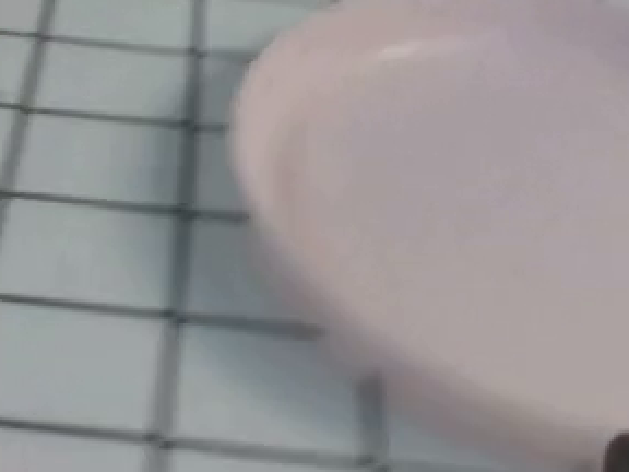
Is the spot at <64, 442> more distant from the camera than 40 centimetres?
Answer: No
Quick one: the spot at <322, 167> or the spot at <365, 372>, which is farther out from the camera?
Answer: spot at <322, 167>
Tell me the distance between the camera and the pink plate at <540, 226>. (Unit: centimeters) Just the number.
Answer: 37.1
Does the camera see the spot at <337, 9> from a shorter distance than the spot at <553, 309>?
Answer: No
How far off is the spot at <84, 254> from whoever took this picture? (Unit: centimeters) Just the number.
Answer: 33.2
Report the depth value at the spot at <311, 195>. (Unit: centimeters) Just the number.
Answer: 36.4
